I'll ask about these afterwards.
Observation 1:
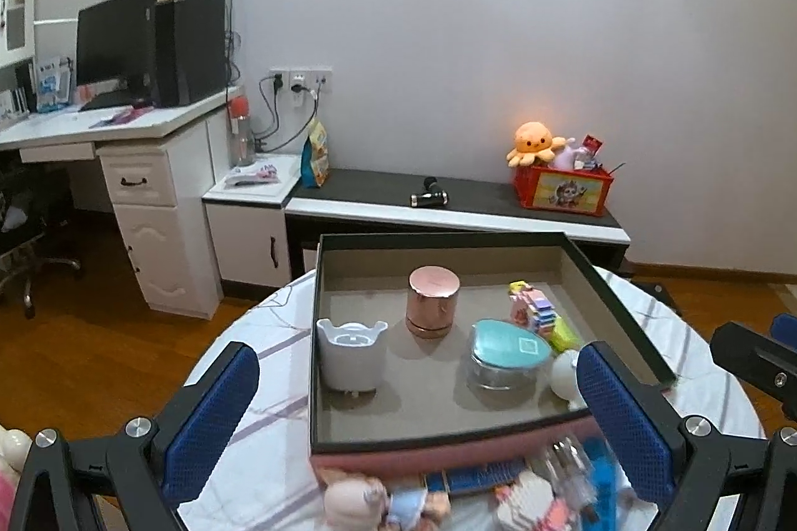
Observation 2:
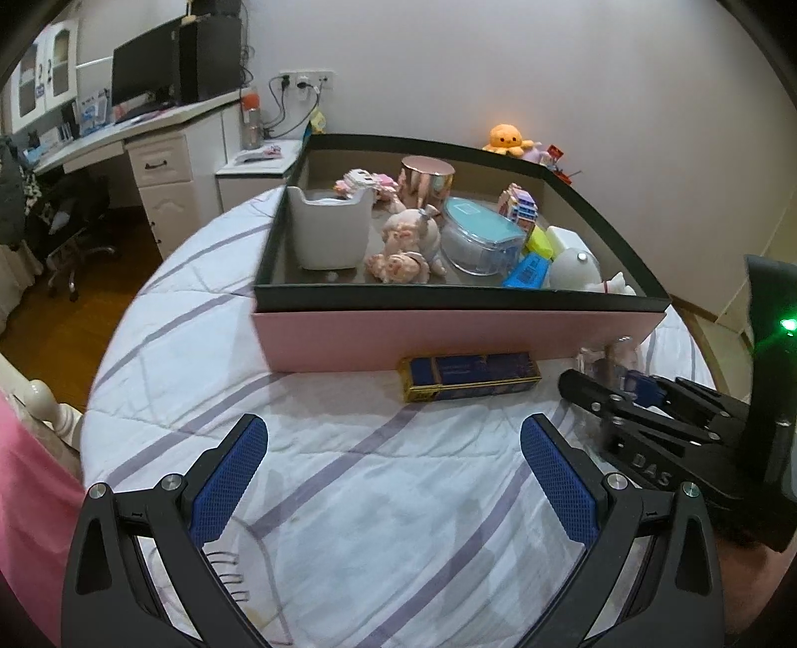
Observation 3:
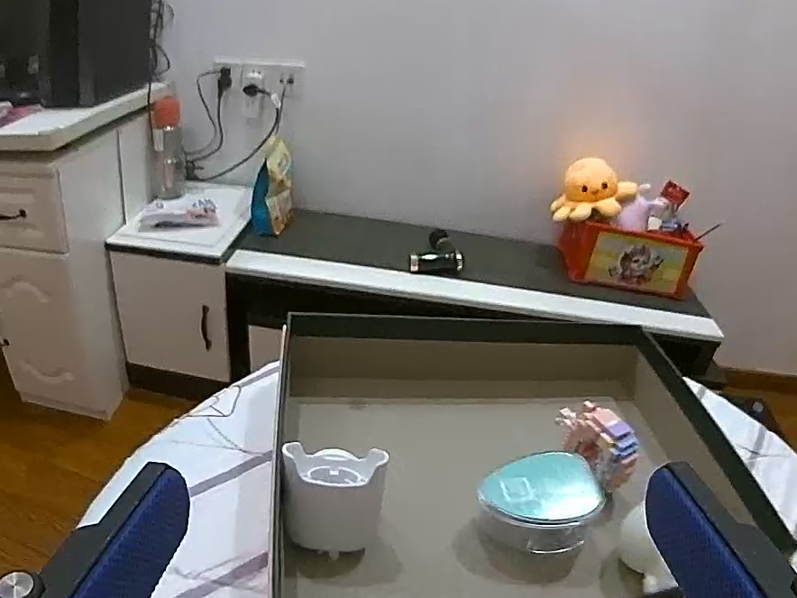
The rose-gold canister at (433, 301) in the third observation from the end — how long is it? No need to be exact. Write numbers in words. Sixty-eight millimetres
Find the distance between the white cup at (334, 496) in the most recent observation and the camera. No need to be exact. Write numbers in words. Two hundred sixty-two millimetres
